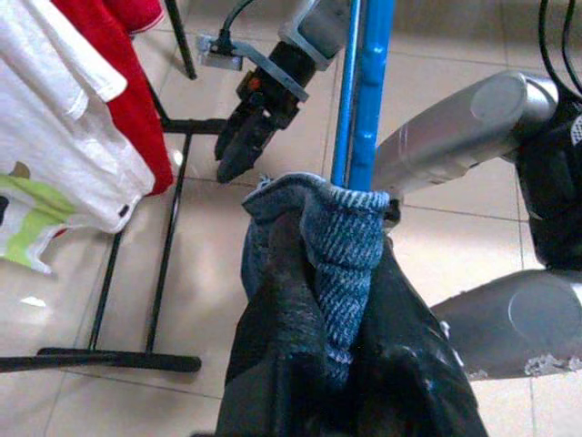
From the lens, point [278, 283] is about 6cm away.
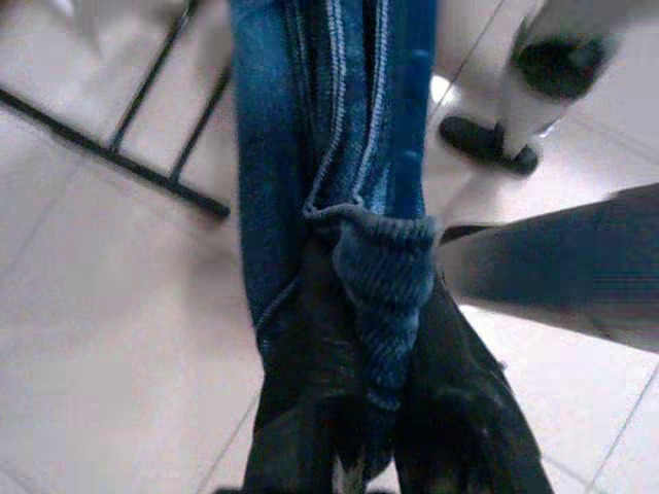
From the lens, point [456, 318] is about 6cm away.
